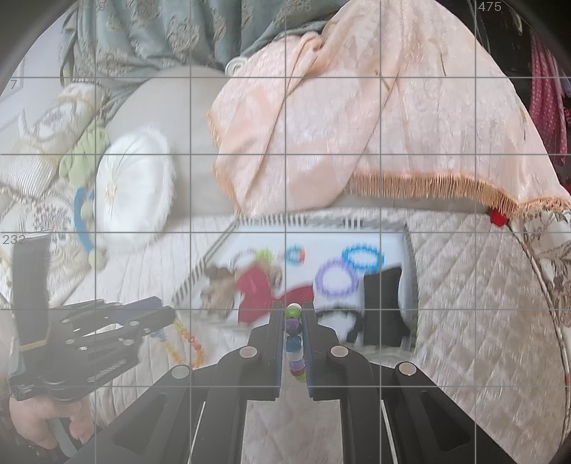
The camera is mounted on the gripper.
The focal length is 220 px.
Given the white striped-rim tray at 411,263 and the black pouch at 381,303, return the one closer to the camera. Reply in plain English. The nearer one is the black pouch.
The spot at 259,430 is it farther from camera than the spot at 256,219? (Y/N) N
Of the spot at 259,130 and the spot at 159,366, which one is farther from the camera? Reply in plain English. I'd go with the spot at 259,130.
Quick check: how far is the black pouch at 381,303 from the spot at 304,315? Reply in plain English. I get 16.4 centimetres.
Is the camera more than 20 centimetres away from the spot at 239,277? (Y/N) Y
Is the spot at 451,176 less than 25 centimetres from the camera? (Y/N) N
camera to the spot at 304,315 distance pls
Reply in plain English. Roughly 10.8 centimetres from the viewpoint.
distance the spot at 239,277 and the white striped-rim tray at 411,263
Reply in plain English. Best guess: 24.2 centimetres.
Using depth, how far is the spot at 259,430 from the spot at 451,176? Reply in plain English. Just about 50.4 centimetres.
